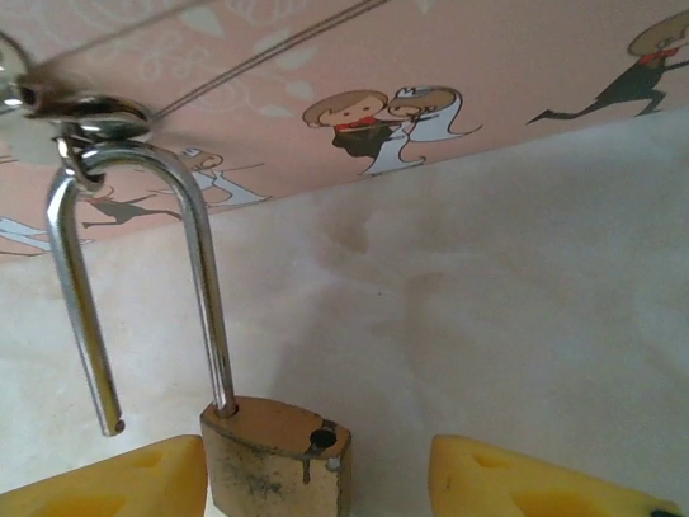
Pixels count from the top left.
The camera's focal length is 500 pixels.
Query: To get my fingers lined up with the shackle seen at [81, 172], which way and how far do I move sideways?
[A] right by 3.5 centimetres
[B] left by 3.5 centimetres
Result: B
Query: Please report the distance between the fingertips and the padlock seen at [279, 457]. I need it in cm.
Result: 0.8 centimetres.
